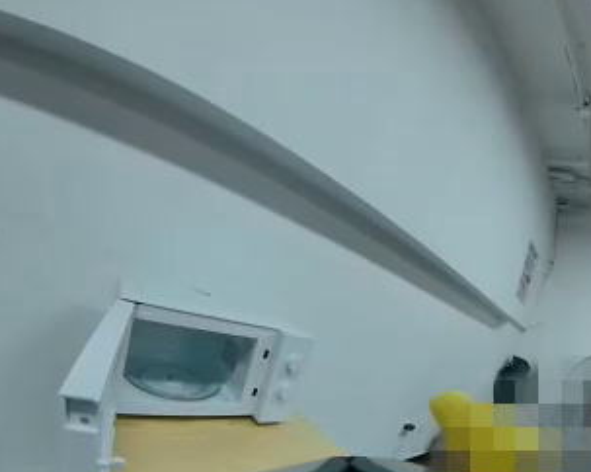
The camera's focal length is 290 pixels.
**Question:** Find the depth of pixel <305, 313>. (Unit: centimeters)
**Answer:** about 121.9 centimeters

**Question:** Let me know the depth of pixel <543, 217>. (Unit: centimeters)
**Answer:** about 246.4 centimeters

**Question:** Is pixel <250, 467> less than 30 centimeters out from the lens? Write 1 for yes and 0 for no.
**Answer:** 0

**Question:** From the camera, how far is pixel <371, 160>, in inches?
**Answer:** about 46.1 inches

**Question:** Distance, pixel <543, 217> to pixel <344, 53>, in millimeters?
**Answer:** about 2737 millimeters

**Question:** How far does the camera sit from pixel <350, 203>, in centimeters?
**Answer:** about 125.6 centimeters

